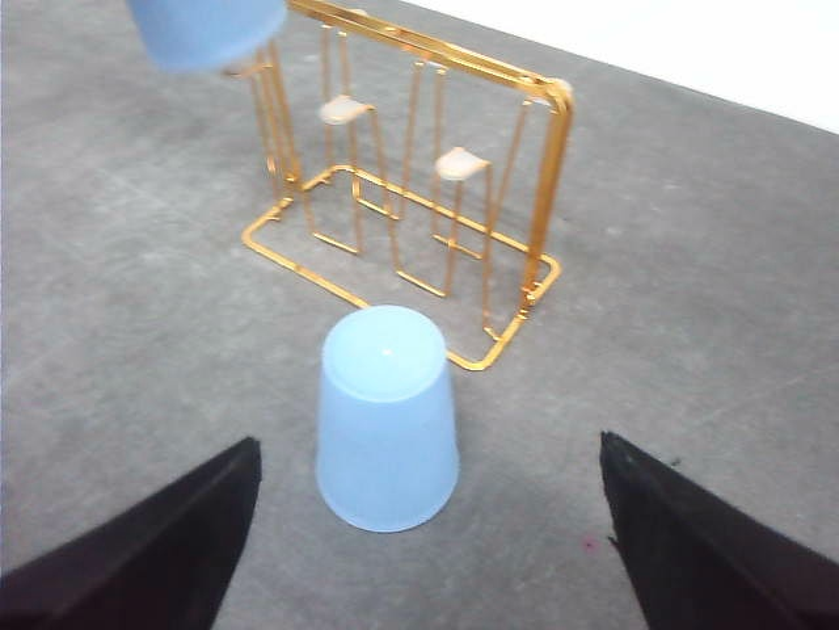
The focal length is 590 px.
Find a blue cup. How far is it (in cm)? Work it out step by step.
Position in the image: (388, 462)
Edges: (319, 419), (454, 419)
Size in the image = 454 - 319 = 135 px
Physical size: about 6.6 cm
Depth = focal length * physical size / size in the image = 590 * 6.6 / 135 = 28.8 cm
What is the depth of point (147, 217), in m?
0.49
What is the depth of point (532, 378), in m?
0.39
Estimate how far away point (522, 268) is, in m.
0.46
